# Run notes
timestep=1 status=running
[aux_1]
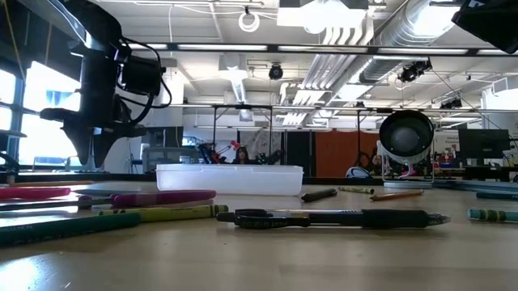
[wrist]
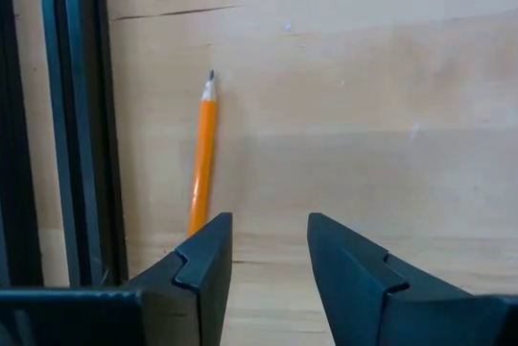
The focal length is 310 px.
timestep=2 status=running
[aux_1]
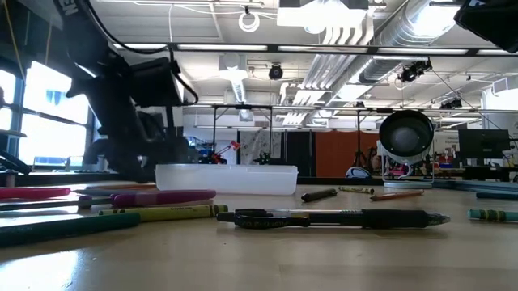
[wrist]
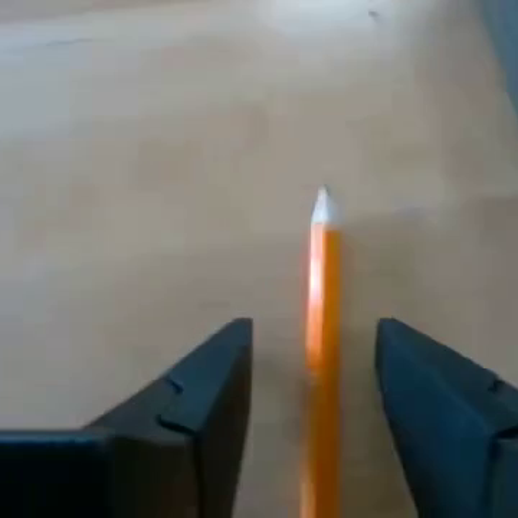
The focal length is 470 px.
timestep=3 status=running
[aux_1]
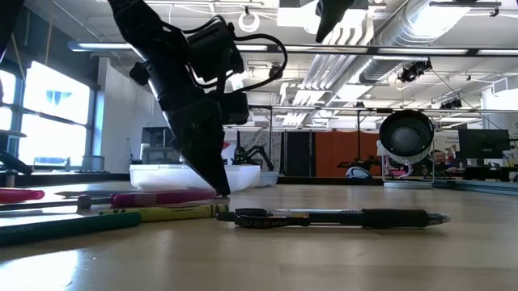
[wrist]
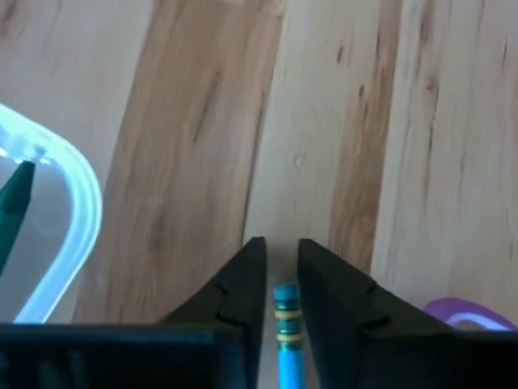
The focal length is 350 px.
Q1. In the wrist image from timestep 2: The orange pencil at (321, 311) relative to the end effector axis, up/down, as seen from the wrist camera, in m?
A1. 0.005 m up

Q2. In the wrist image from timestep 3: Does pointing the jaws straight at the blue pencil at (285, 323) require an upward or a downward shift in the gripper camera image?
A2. down

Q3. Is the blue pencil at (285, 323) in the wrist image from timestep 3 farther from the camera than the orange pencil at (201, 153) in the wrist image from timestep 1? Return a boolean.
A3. false

